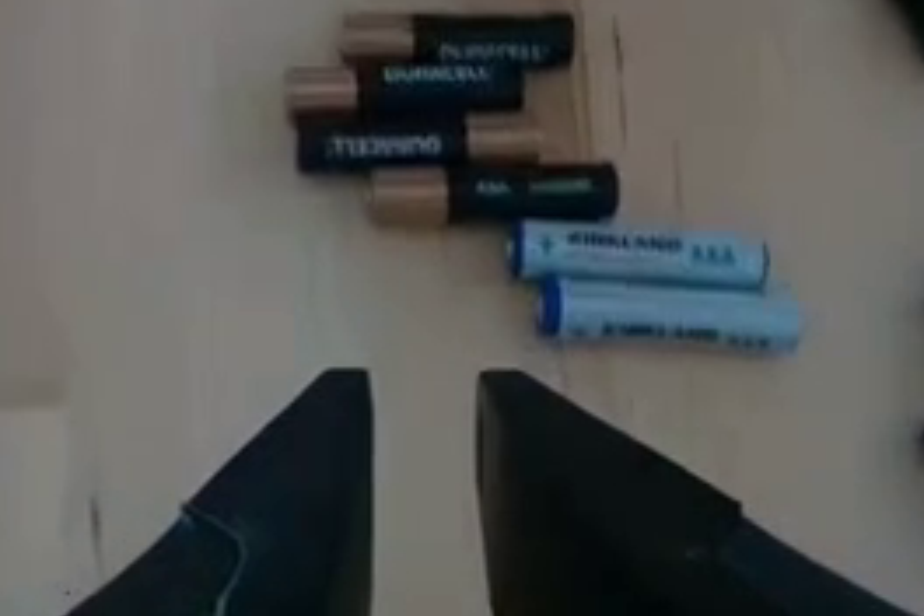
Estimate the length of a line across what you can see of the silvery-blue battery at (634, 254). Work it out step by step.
Actual span ≈ 4.4 cm
Edges: (508, 248), (767, 262)
Span in pixels = √((767 - 508)² + (262 - 248)²) = 259 px
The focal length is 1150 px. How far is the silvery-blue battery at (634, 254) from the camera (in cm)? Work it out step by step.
Depth = focal length × actual span / span in pixels = 1150 × 4.4 / 259 = 19.5 cm
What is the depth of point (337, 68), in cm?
20.9
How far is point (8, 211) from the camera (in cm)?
20.5
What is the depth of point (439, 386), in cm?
19.3
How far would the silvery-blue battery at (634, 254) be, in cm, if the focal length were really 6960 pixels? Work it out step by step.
Depth = focal length × actual span / span in pixels = 6960 × 4.4 / 259 = 118.2 cm
